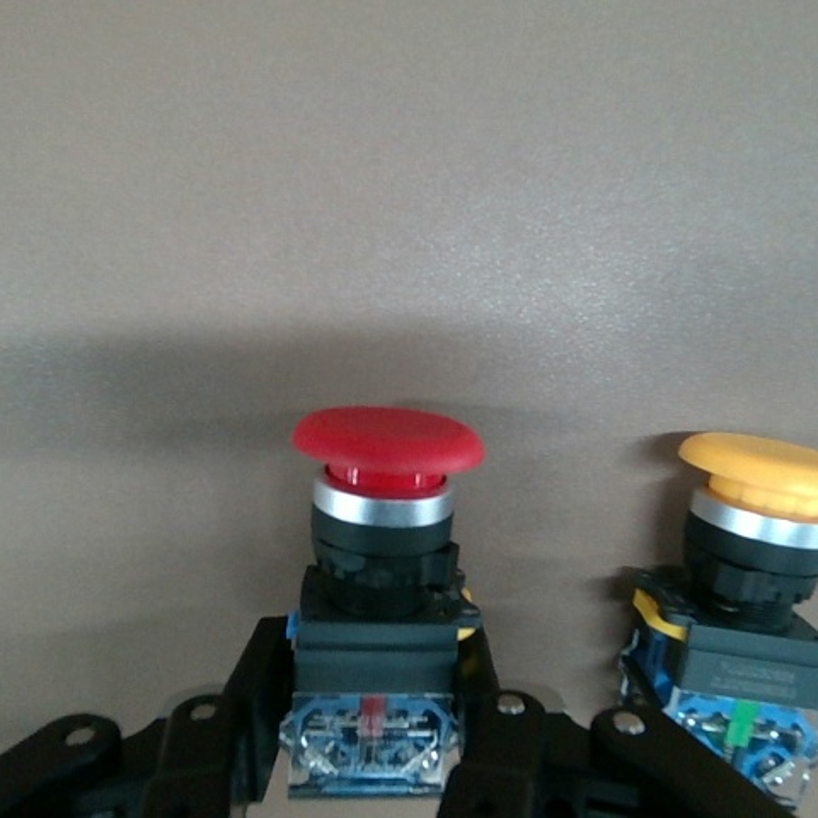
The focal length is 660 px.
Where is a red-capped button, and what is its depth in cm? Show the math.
Position in the image: (380, 450)
Edges: (293, 444), (483, 458)
Apparent size = √((483 - 293)² + (458 - 444)²) = 191 px
Actual size ≈ 3.7 cm
Depth = focal length · actual size / apparent size = 660 · 3.7 / 191 = 12.8 cm
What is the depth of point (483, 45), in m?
0.150
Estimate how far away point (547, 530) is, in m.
0.163
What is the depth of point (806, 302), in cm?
15.8
